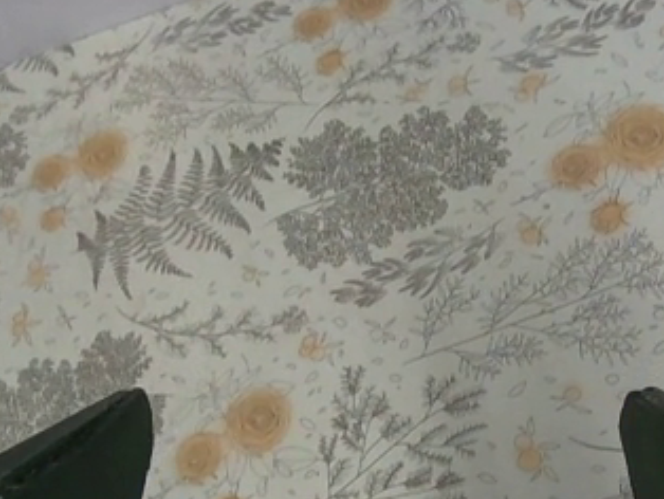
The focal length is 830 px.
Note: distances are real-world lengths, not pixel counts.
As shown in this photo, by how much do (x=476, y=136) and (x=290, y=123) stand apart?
128mm

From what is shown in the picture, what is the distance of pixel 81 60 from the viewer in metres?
0.653

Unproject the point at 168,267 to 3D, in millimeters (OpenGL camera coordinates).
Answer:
(-106, -12, -548)

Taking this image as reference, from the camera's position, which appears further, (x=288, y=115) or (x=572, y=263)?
(x=288, y=115)

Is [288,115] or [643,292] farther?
[288,115]

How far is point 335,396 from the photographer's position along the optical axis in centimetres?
47.6

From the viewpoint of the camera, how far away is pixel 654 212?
18.34 inches

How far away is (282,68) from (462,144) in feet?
0.484

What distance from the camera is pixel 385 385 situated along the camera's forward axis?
470 millimetres

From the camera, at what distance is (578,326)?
1.478ft

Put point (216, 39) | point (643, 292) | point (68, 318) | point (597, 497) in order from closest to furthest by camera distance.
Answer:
point (597, 497), point (643, 292), point (68, 318), point (216, 39)

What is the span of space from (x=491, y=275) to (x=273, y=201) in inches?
6.04

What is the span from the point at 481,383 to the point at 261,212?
18.6 cm

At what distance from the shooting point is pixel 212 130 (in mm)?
585

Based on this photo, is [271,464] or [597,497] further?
[271,464]

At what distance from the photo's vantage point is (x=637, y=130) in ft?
1.610

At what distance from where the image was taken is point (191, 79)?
0.611 meters

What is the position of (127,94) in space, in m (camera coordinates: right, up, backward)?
(-0.148, 0.113, -0.624)

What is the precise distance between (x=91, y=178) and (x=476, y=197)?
27.4 centimetres

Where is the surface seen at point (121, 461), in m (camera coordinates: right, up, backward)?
(-0.034, -0.035, -0.136)

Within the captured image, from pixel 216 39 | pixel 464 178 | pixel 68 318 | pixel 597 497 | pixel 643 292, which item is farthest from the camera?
pixel 216 39

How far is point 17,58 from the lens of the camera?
67.1 centimetres

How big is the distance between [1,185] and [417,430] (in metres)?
0.365
